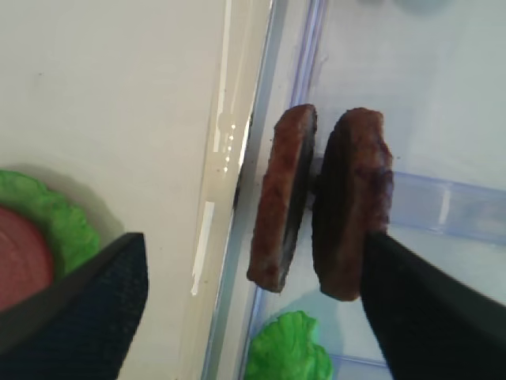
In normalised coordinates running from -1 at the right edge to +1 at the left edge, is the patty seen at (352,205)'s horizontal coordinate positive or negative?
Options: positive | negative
negative
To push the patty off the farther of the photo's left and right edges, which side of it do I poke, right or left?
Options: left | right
right
